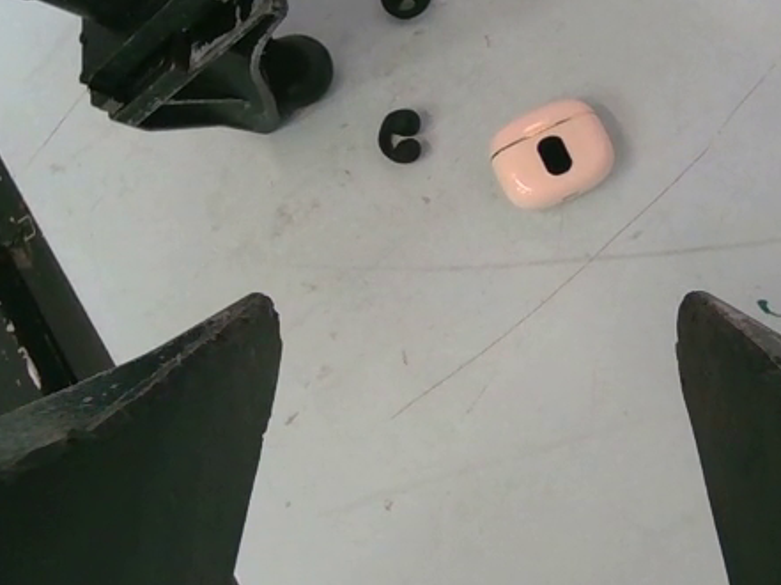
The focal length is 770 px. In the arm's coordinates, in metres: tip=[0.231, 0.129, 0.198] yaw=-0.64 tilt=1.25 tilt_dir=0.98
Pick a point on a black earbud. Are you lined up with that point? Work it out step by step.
Black earbud: pixel (401, 149)
Spot straight below the gripper: (545, 417)
Offset right in the picture ≈ -0.065 m
Offset up in the picture ≈ 0.127 m
Picture right, in the arm's axes = (cos(yaw), sin(yaw)) = (cos(-0.64), sin(-0.64)) = (0.802, -0.597)
Picture up, in the arm's axes = (-sin(yaw), cos(yaw)) = (0.597, 0.802)
Move = offset right * picture right + offset up * picture up = -0.065 * (0.802, -0.597) + 0.127 * (0.597, 0.802) = (0.024, 0.141) m
Goal = tip + move = (0.231, 0.129) + (0.024, 0.141) = (0.255, 0.270) m
Length of the move = sqrt(0.024^2 + 0.141^2) = 0.143 m
Lined up (within 0.02 m)? 0.143 >= 0.02, so no
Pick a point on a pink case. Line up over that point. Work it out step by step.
Pink case: pixel (551, 149)
Spot straight below the gripper: (545, 417)
Offset right in the picture ≈ 0.009 m
Offset up in the picture ≈ 0.117 m
Picture right, in the arm's axes = (cos(yaw), sin(yaw)) = (cos(-0.64), sin(-0.64)) = (0.802, -0.597)
Picture up, in the arm's axes = (-sin(yaw), cos(yaw)) = (0.597, 0.802)
Move = offset right * picture right + offset up * picture up = 0.009 * (0.802, -0.597) + 0.117 * (0.597, 0.802) = (0.077, 0.088) m
Goal = tip + move = (0.231, 0.129) + (0.077, 0.088) = (0.308, 0.217) m
Length of the move = sqrt(0.077^2 + 0.088^2) = 0.117 m
Lined up before the move (within 0.02 m)? 0.117 >= 0.02, so no
